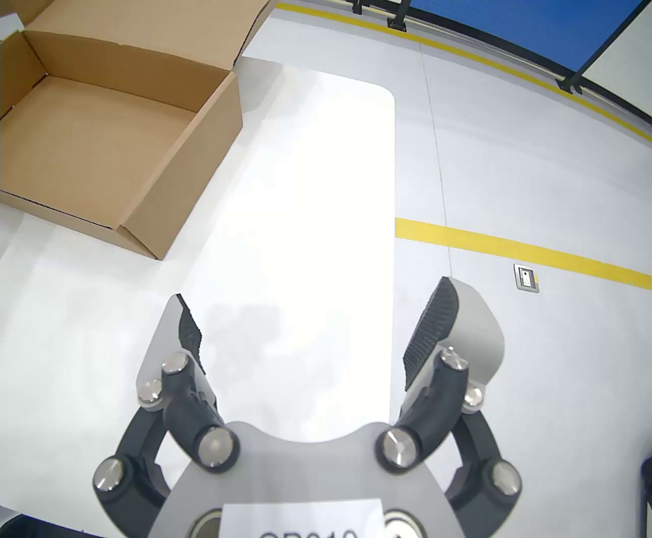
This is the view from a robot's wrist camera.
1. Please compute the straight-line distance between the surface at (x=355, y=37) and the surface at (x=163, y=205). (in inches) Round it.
69
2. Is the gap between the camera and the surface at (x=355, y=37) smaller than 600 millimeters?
No.
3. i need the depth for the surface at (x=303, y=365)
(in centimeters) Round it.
23
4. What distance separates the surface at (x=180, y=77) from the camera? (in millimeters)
267
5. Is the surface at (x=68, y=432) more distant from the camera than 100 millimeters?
Yes.
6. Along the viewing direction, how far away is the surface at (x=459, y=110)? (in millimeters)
1319
